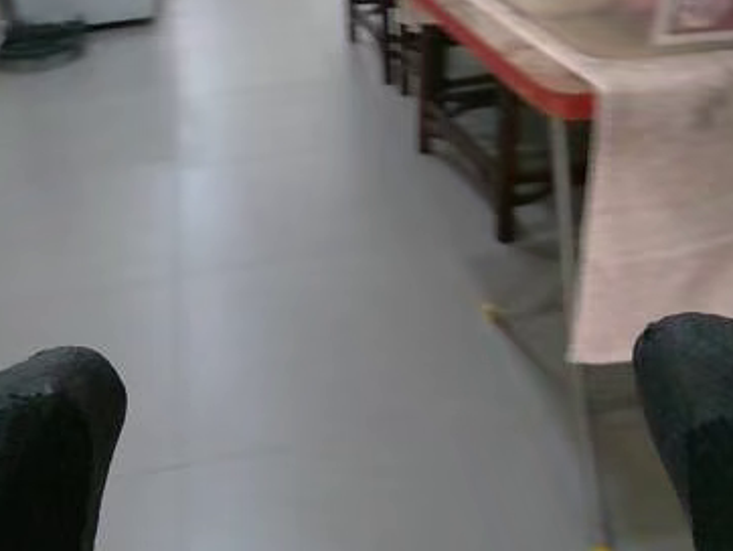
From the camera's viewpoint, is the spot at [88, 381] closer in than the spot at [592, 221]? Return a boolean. True
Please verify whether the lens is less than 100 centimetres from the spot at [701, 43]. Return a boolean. True
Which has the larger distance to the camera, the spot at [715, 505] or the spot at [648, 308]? spot at [648, 308]
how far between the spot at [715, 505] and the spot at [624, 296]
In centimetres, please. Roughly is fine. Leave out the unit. 61
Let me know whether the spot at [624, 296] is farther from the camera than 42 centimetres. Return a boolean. True
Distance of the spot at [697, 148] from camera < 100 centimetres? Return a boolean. True
